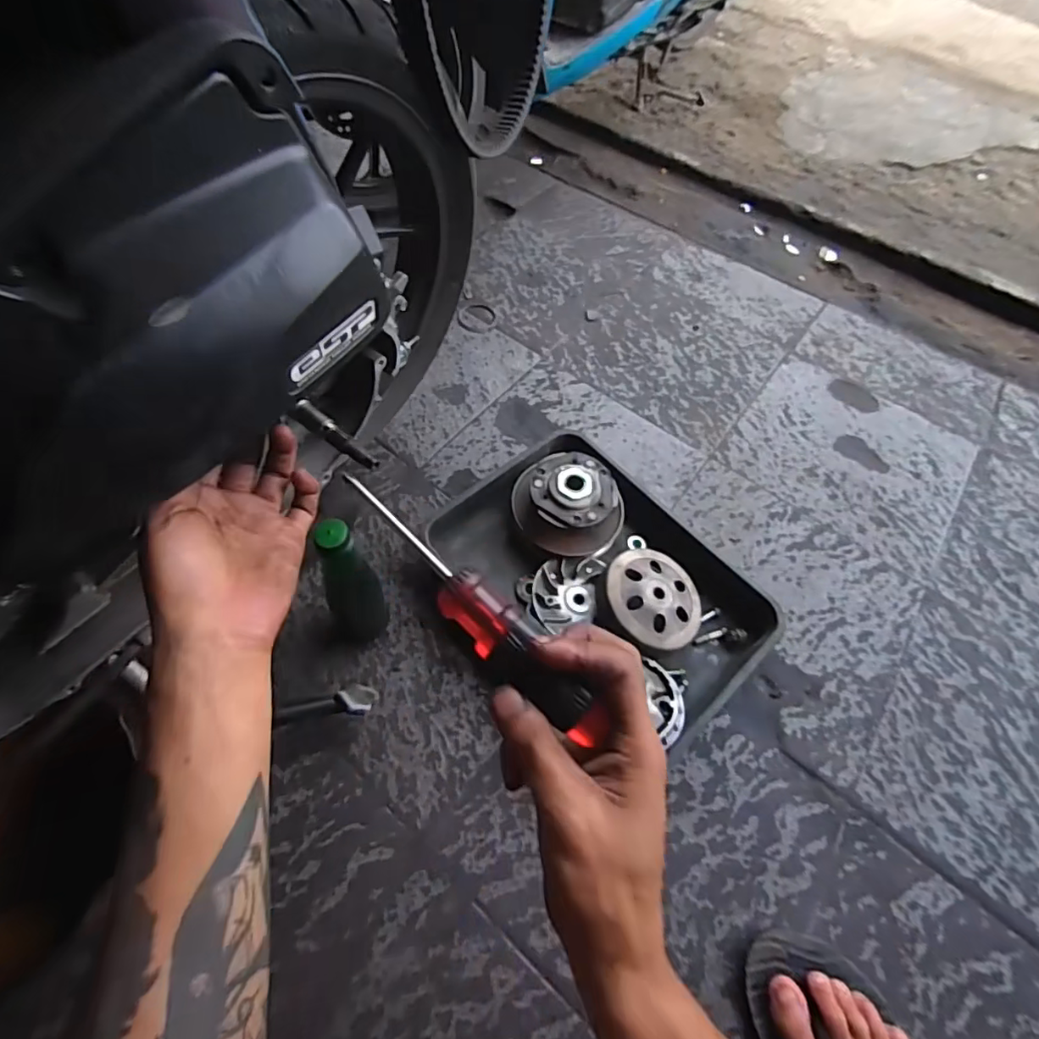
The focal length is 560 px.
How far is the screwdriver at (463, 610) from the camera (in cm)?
28.9
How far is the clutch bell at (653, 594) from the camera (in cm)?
63.7
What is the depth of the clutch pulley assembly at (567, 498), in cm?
69.9
